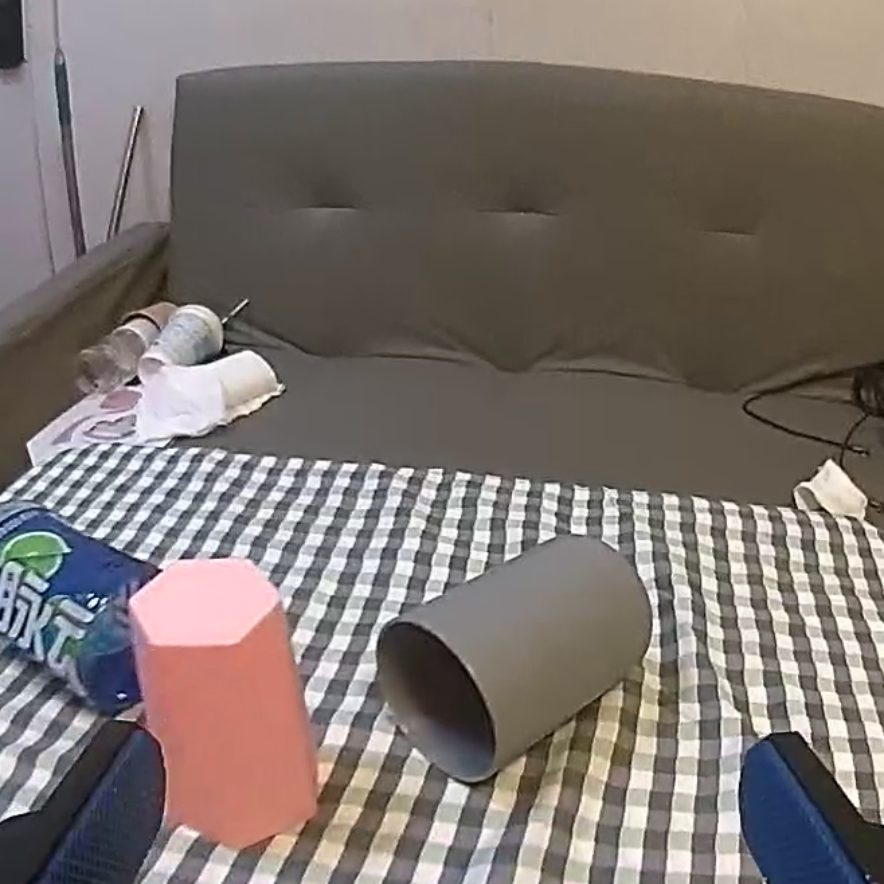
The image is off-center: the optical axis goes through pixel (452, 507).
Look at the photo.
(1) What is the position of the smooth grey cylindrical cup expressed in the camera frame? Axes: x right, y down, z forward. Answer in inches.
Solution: (0.5, 2.2, 11.5)
